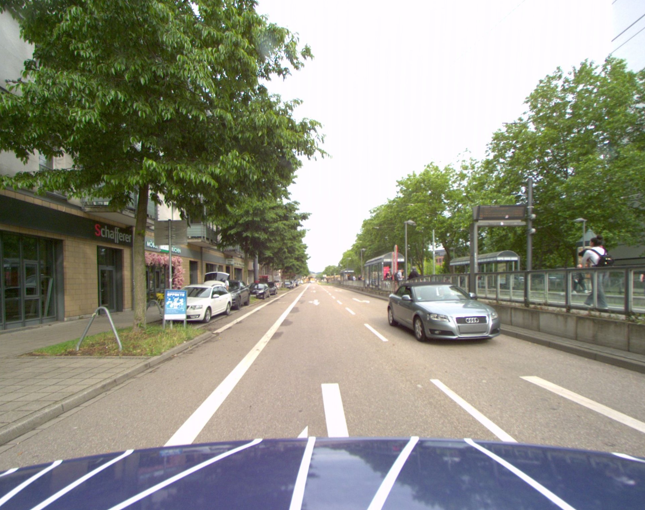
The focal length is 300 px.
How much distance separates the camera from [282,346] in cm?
782

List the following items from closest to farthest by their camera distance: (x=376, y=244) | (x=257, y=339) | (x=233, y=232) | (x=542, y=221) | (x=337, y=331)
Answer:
(x=257, y=339), (x=337, y=331), (x=233, y=232), (x=542, y=221), (x=376, y=244)

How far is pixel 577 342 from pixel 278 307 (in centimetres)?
1480

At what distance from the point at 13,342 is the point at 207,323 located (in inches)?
210

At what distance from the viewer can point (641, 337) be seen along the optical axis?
4.93 metres

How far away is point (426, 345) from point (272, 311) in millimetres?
10515

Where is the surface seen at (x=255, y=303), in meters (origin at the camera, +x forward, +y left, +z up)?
(21.56, 4.92, -3.52)

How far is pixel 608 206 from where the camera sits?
27.8m

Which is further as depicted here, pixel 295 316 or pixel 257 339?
pixel 295 316

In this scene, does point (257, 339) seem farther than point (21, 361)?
Yes

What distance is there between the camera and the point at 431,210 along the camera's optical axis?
1696 inches

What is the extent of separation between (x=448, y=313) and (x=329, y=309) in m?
10.2

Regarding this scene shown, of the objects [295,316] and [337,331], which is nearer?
[337,331]

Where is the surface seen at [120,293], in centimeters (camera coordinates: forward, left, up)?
(1394, 961, -185)

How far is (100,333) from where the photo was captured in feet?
29.6

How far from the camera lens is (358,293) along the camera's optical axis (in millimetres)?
30754

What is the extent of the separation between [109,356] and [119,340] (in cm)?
104

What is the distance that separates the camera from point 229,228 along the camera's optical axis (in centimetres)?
2293

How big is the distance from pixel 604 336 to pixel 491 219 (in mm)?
5542

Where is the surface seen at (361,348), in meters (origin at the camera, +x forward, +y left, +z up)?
(7.26, -0.93, -2.29)

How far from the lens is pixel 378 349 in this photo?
23.2 ft

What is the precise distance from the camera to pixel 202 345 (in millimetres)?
8106

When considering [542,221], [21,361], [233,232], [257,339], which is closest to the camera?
[21,361]
